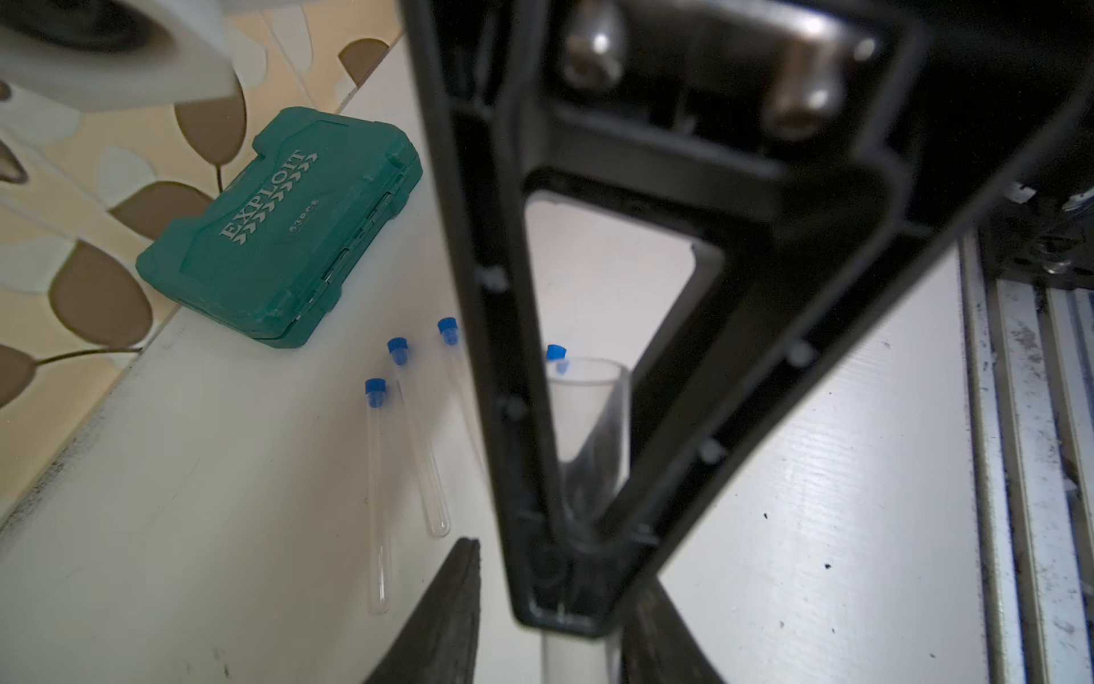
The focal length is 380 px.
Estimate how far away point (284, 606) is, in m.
0.27
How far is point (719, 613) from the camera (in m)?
0.23
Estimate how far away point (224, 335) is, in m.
0.38
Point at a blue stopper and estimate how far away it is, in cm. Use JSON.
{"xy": [396, 345], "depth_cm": 33.5}
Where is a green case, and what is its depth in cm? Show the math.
Location: (256, 264)
Edge pixels: (208, 315), (364, 121)
Size in pixels = sqrt((364 - 208)^2 + (315 - 121)^2) = 249 px
Real size: about 23.6 cm
Distance = focal length * real size / size in pixels = 380 * 23.6 / 249 = 36.0 cm
